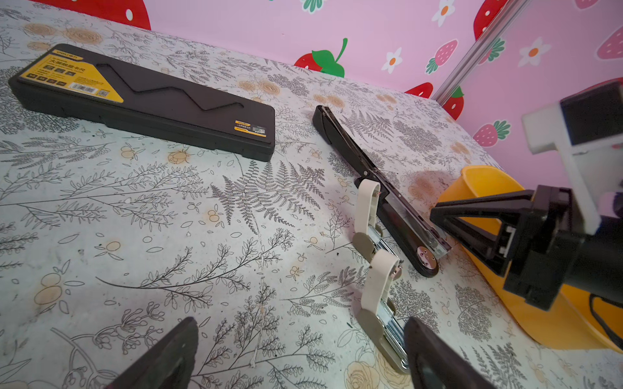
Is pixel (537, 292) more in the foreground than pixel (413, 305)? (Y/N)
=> Y.
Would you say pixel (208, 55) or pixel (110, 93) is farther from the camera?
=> Pixel (208, 55) lies farther out.
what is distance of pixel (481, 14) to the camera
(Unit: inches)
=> I'd estimate 23.4 in.
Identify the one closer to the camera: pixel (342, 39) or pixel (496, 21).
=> That would be pixel (342, 39).
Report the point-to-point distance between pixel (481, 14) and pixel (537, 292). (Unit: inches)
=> Roughly 29.9 in in a straight line.
